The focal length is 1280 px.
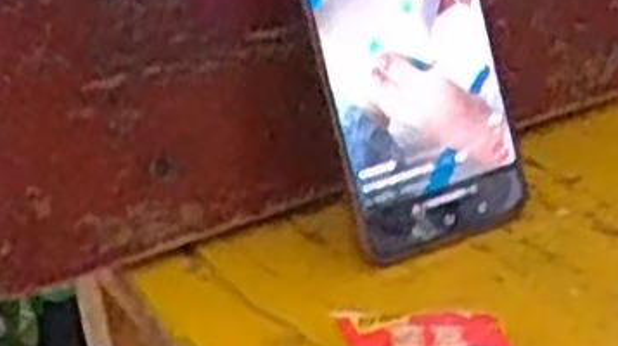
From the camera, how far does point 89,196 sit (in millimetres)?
472

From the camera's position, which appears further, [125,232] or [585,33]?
[585,33]

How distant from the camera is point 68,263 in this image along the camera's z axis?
0.475 meters

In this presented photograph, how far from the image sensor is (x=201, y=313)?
0.462 metres

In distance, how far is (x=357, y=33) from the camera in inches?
18.68

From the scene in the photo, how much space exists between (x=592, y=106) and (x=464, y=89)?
0.427 ft

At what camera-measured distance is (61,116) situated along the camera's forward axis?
459 millimetres

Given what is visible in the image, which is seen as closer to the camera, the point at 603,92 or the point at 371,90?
the point at 371,90

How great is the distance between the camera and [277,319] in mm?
455

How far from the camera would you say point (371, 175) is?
47.8cm

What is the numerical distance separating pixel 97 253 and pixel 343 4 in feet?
0.420

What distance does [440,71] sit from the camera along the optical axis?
1.616ft

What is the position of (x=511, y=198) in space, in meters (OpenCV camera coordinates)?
(0.081, 0.010, 0.505)

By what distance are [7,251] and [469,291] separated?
0.546 feet

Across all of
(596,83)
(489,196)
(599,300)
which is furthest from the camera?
(596,83)

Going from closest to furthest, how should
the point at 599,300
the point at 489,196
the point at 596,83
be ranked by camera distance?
1. the point at 599,300
2. the point at 489,196
3. the point at 596,83

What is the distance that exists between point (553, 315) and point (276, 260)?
115 millimetres

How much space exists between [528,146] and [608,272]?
4.92 inches

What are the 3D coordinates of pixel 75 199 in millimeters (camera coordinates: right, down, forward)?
(-83, 9, 469)

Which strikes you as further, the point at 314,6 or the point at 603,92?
the point at 603,92

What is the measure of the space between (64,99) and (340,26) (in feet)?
0.334

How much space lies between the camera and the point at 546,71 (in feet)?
1.922

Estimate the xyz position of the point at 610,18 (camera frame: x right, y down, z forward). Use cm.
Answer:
(14.8, -7.6, 61.7)
